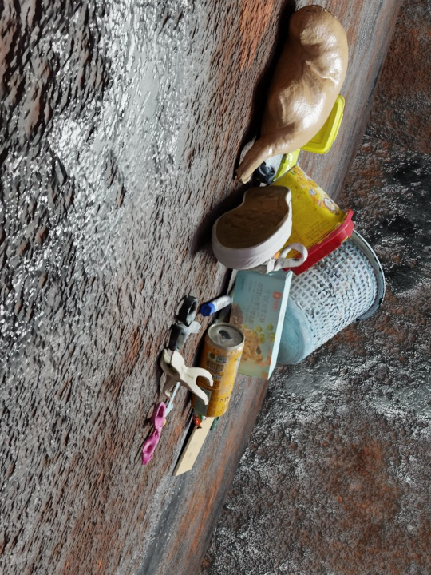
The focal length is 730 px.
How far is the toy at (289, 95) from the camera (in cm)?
87.9
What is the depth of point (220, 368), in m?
1.054
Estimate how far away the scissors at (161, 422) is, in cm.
91.5
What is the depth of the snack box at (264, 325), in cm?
110.2
